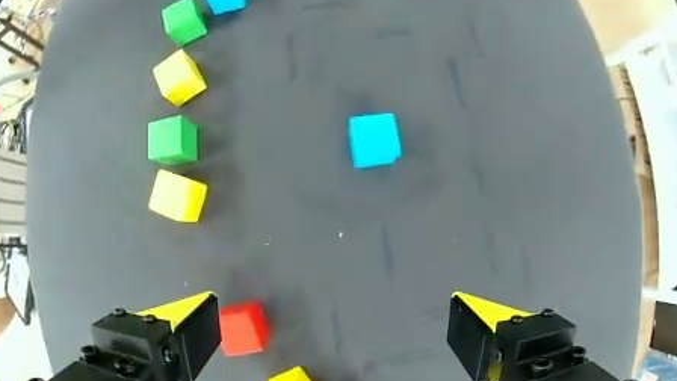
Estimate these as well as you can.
<question>Am I right that the blue cube near (374, 135) is wider than 50 mm? True or false?</question>
<answer>False.</answer>
<question>I'd like the distance from the camera to the blue cube near (374, 135).</question>
<answer>In this image, the depth of the blue cube near (374, 135) is roughly 208 mm.</answer>
